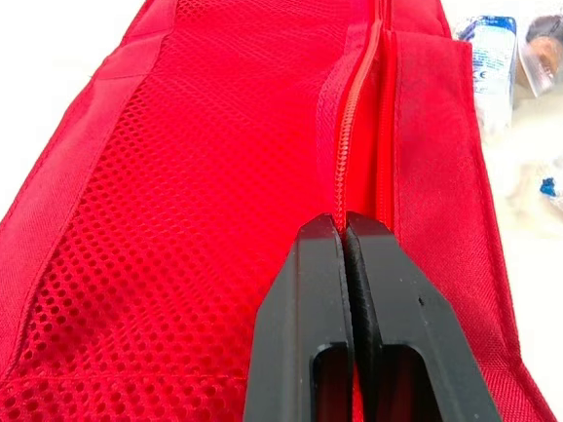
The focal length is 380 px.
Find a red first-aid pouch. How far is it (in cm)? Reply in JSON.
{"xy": [276, 91], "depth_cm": 14.8}
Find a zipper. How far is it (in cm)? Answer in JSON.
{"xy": [343, 149], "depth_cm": 10.4}
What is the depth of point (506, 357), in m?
0.10
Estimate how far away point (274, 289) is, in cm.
6.8
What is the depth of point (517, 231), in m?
0.16
